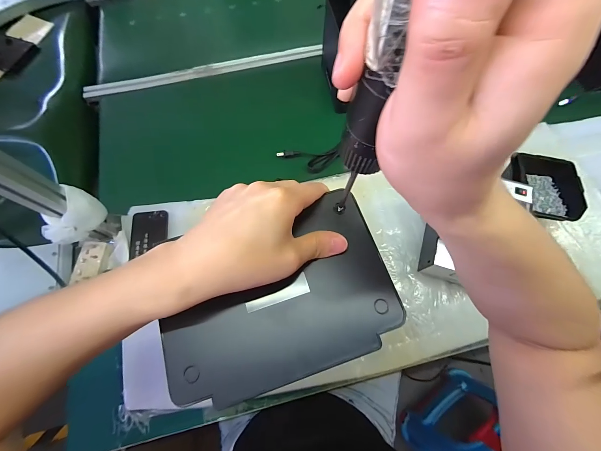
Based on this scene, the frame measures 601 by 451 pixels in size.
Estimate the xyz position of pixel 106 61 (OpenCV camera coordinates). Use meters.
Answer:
(-0.612, -0.517, 0.876)

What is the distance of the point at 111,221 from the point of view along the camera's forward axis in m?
0.602

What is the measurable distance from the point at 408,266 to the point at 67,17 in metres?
1.296

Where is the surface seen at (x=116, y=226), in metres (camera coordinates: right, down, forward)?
(-0.407, 0.002, 0.613)

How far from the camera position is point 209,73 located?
81.2cm

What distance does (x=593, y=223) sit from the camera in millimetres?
618

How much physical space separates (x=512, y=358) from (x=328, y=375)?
1.157 feet

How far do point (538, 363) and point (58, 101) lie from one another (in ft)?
3.747

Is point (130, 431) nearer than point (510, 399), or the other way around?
point (510, 399)

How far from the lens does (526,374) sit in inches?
9.30

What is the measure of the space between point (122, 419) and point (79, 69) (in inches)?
38.10

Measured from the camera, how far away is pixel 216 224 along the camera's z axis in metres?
0.198

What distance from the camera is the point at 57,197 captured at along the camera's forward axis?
1.563ft

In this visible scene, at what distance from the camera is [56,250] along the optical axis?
0.606 metres

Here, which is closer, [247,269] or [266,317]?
[247,269]

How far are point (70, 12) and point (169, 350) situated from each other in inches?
49.19

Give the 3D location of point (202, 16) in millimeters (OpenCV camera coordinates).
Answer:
(-328, -701, 933)

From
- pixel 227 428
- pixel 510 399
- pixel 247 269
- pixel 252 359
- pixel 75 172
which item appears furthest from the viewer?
pixel 75 172

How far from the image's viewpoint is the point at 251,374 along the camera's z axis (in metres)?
0.214

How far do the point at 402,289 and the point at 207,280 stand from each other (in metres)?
0.490

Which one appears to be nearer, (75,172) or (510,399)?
(510,399)

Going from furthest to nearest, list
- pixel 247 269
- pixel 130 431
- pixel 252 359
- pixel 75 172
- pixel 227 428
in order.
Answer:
1. pixel 75 172
2. pixel 227 428
3. pixel 130 431
4. pixel 252 359
5. pixel 247 269

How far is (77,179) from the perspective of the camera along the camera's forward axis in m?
0.701
